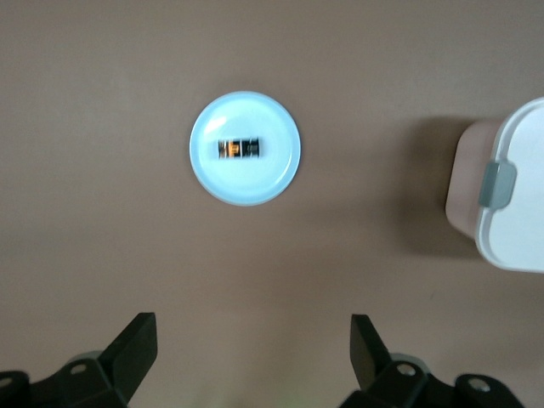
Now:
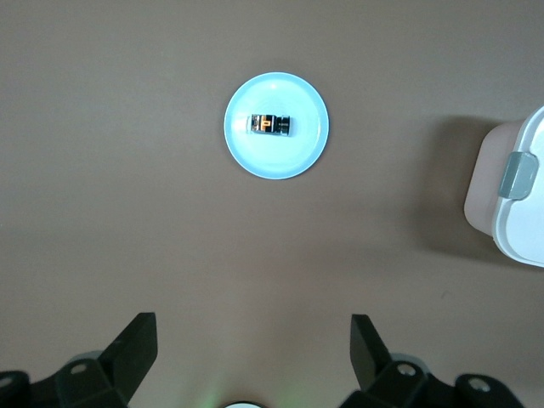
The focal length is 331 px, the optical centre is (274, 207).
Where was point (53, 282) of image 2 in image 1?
[33, 334]
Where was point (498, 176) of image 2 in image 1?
[477, 182]
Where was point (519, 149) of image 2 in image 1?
[497, 156]
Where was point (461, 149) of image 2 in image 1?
[438, 150]
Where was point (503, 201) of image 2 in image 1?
[484, 210]
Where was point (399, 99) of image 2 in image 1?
[371, 106]
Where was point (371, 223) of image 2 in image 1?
[355, 235]
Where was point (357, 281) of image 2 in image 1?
[346, 293]
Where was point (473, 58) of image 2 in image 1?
[441, 55]
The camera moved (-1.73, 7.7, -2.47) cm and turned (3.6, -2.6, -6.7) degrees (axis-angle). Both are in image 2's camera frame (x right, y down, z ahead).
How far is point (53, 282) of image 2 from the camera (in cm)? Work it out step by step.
In image 1: (33, 334)
Lens distortion: small
Without the rotation = (33, 334) rotated by (-3.6, 2.6, 6.7) degrees = (36, 326)
Disparity in y = 326 - 282 = 44 px
Pixels from centre = 326 - 207 = 119 px
Depth = (focal length * move down - pixels from centre * move ahead) / disparity = (331 * 7.7 - 119 * (-2.47)) / 44 = (2548.7 - (-293.93)) / 44 = 2842.63 / 44 = 64.6 cm
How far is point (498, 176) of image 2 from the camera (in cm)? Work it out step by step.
In image 1: (477, 182)
Lens distortion: small
Without the rotation = (477, 182) rotated by (-3.6, 2.6, 6.7) degrees = (499, 228)
Disparity in y = 228 - 176 = 52 px
Pixels from centre = 228 - 207 = 21 px
Depth = (focal length * move down - pixels from centre * move ahead) / disparity = (331 * 7.7 - 21 * (-2.47)) / 52 = (2548.7 - (-51.87)) / 52 = 2600.57 / 52 = 50.0 cm
